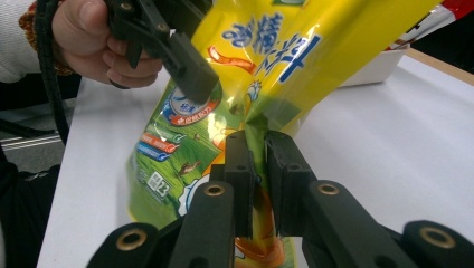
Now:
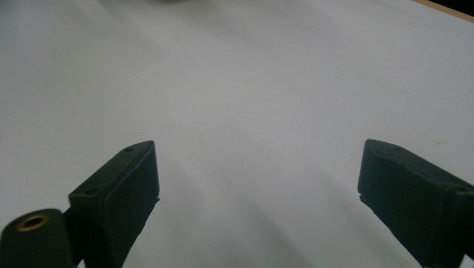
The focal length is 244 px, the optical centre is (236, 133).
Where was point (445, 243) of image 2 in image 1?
on the gripper
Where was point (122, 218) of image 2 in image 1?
on the gripper
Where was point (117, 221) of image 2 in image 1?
on the gripper
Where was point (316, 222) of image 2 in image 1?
out of view
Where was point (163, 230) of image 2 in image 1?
out of view
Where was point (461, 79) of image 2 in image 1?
out of view
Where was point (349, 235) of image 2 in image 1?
out of view
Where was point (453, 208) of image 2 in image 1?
on the gripper
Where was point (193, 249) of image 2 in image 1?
out of view
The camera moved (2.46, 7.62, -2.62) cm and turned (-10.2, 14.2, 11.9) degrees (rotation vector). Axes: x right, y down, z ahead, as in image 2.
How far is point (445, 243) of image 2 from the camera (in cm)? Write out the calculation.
Same point in image 1: it moves with the camera, so can't triangulate
Depth ~ 6.1 cm
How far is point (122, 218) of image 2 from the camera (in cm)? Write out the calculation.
Same point in image 1: it moves with the camera, so can't triangulate
Depth ~ 6.7 cm
